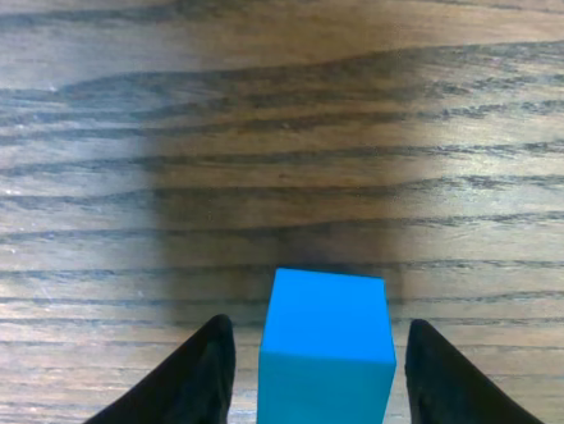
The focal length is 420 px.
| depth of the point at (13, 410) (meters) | 0.131 |
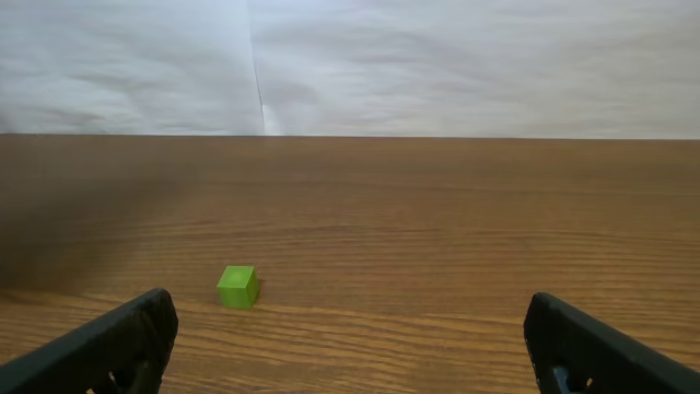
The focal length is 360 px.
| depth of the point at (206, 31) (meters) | 0.569 |
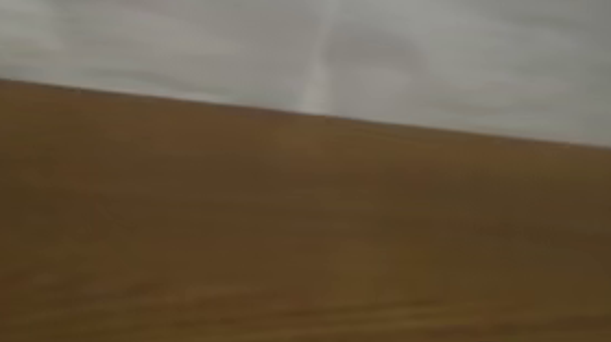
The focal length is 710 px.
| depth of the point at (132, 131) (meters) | 0.592 |
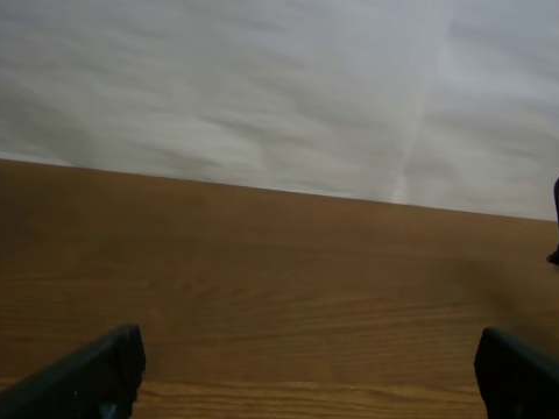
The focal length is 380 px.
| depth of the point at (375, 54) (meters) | 0.564 |
